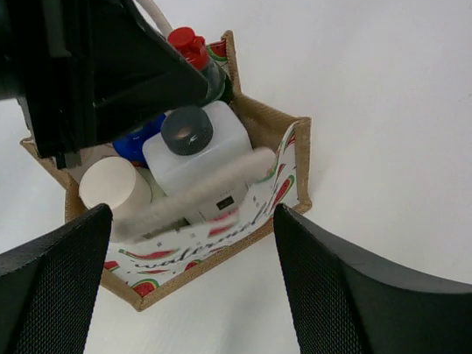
**Question:** Where's the cream cap relative to the claw, left or right?
**Answer:** left

**Question:** Along the gripper's forward direction, how far do the fingertips have left to the cream cap in cm?
**Answer:** 7.5cm

